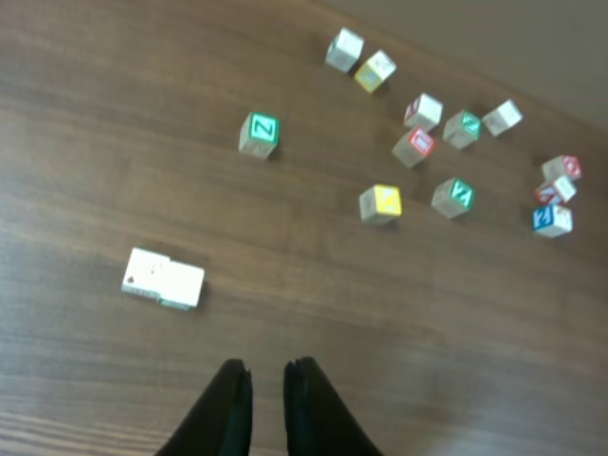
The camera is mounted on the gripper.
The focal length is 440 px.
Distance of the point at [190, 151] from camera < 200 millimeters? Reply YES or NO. NO
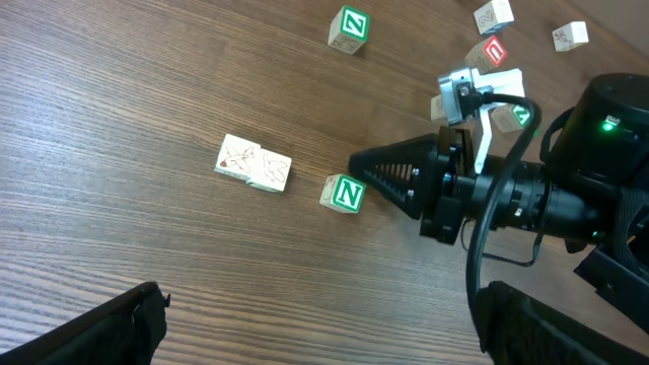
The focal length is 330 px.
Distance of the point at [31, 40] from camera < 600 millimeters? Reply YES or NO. YES
